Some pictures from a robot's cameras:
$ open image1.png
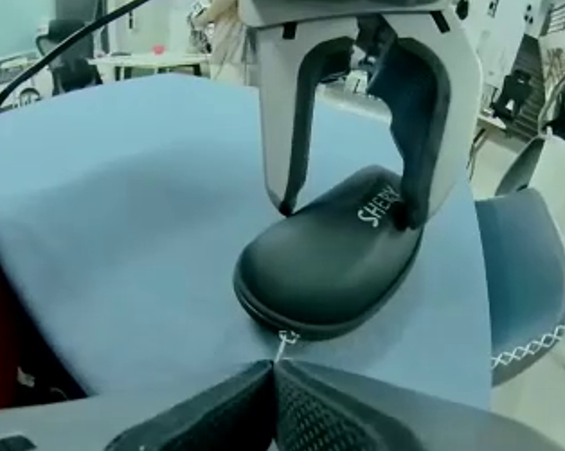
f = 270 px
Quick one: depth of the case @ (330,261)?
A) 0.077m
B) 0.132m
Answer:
B
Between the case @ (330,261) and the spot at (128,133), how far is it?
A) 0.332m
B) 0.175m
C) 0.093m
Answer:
A
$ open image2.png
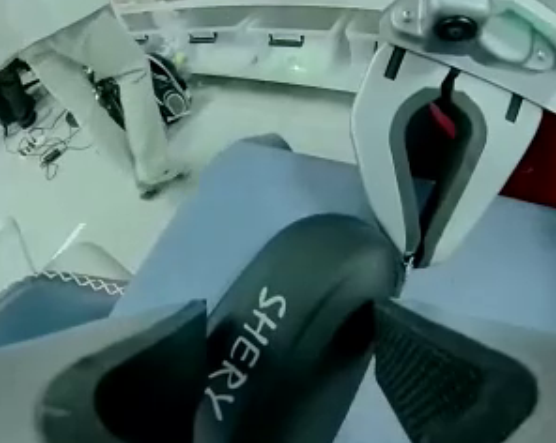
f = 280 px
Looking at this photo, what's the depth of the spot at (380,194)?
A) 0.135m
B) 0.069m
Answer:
A
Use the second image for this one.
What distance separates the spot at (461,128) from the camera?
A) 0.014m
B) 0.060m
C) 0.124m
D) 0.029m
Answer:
C
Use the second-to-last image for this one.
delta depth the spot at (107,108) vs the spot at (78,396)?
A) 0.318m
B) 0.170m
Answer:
A
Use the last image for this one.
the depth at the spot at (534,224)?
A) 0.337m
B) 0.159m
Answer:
B
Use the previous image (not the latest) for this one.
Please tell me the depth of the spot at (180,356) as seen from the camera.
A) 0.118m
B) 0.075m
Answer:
A
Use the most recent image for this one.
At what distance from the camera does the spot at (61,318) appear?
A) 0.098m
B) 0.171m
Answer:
B
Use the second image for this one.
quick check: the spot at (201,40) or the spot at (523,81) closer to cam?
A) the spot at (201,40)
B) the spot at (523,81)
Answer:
B
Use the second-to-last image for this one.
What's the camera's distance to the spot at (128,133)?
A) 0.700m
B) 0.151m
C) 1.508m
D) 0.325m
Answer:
D
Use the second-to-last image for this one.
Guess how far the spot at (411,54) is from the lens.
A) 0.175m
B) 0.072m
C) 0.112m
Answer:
C
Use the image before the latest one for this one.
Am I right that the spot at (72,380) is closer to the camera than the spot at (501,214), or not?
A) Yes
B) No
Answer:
A
